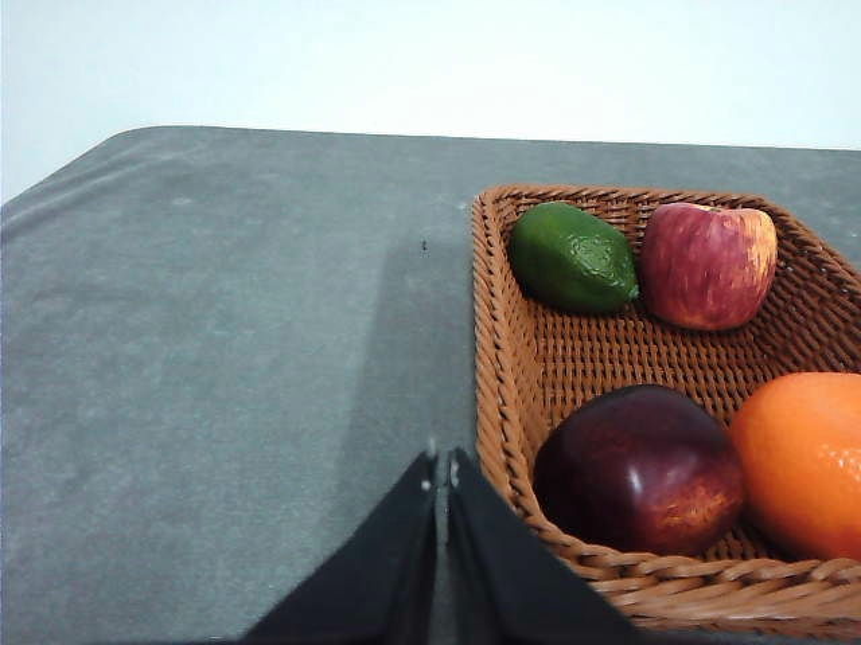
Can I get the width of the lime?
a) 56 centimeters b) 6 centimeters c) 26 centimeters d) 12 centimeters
b)

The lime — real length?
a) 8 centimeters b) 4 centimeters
a)

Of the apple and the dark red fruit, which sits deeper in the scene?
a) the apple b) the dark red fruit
a)

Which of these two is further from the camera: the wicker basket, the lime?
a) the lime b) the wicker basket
a)

